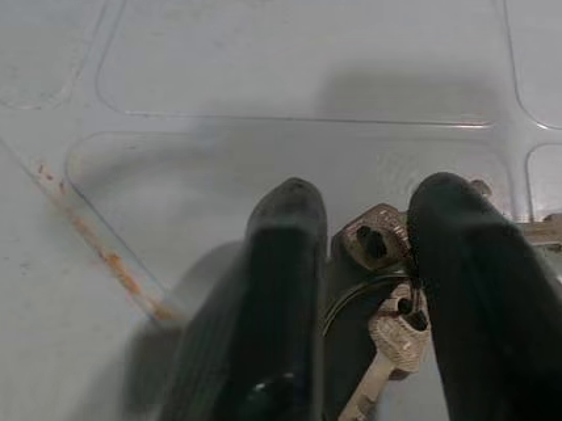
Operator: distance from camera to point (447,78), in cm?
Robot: 14.6 cm.
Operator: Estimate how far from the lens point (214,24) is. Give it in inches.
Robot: 6.0 in.
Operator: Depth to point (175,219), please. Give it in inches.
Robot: 4.8 in.
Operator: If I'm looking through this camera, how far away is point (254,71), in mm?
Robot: 144 mm.
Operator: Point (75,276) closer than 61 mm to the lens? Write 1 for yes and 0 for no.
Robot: 0
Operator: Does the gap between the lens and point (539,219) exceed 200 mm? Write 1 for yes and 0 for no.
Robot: 0
